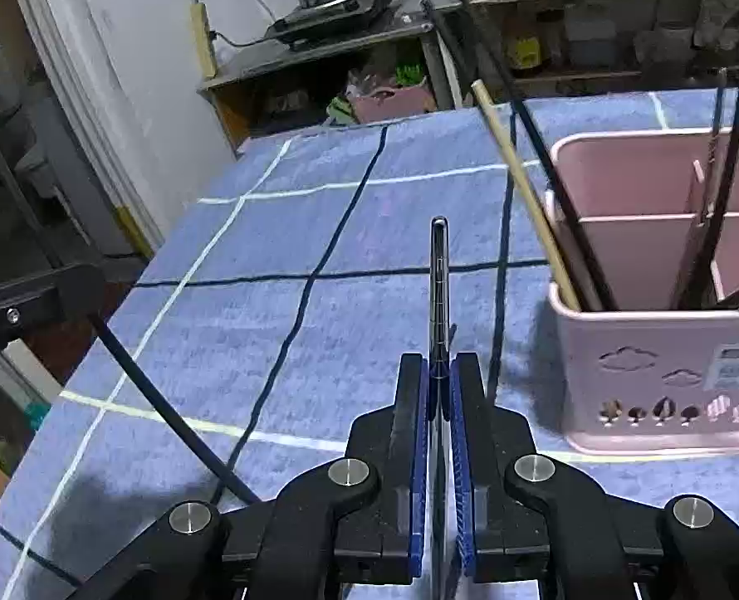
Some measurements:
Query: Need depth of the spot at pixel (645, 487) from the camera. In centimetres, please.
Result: 22.4 cm
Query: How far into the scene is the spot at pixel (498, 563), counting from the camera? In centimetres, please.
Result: 6.9 cm
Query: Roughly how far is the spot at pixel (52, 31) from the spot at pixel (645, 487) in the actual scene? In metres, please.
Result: 1.482 m
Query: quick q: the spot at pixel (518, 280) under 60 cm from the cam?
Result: Yes
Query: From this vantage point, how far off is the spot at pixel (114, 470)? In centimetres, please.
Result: 35.2 cm
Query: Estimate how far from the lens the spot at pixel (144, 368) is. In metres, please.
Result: 0.430 m
